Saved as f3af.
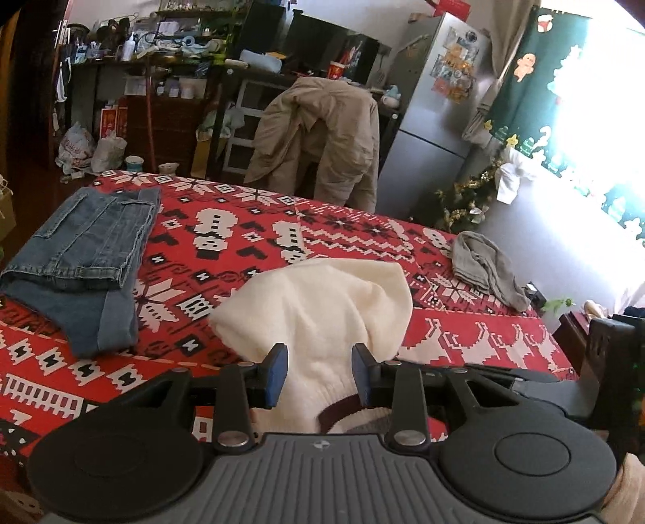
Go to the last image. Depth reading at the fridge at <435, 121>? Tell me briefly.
Looks like 57.5 inches.
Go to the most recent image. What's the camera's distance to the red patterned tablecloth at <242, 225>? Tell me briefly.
Depth: 18.5 inches.
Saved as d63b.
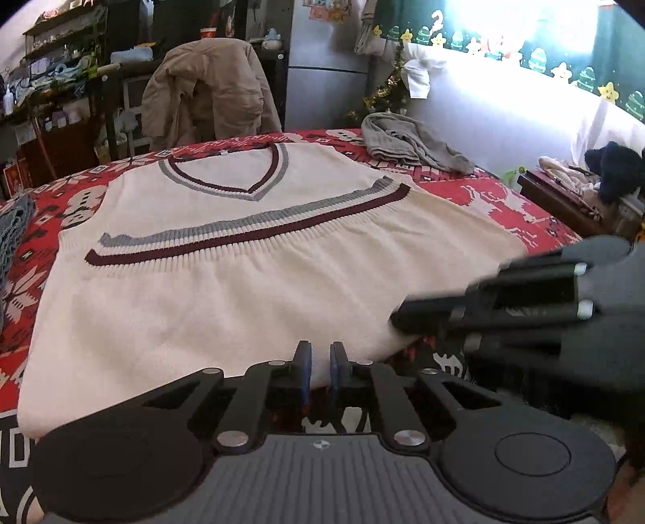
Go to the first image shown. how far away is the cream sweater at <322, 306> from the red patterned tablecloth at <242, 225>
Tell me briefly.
Straight line: 11.2 inches.
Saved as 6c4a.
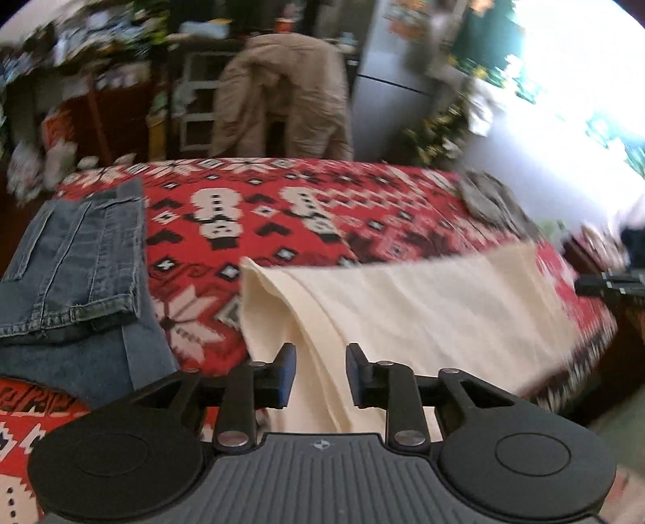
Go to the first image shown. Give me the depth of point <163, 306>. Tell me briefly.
11.6 inches from the camera.
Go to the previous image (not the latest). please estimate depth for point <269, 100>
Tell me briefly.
I'd estimate 40.1 inches.
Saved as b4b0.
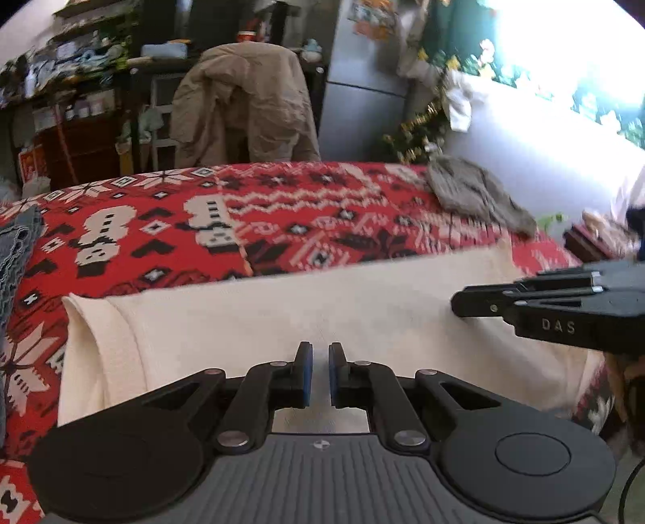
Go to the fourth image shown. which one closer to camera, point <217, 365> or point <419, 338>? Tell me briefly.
Point <217, 365> is the nearer one.
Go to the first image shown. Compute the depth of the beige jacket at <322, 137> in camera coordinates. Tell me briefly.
Looks like 43.7 inches.
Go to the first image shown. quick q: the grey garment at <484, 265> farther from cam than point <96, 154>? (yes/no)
No
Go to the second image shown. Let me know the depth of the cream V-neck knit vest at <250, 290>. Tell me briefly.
8.0 inches or so.
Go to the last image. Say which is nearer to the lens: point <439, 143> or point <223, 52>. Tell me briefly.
Point <223, 52> is closer.
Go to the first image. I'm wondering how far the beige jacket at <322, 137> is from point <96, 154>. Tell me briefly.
Close to 57.3 inches.
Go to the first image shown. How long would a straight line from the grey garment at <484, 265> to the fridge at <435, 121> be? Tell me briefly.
Estimated: 50.4 inches.
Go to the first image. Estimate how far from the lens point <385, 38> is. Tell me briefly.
I'd say 60.5 inches.
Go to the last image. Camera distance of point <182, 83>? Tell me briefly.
Around 30.5 inches.
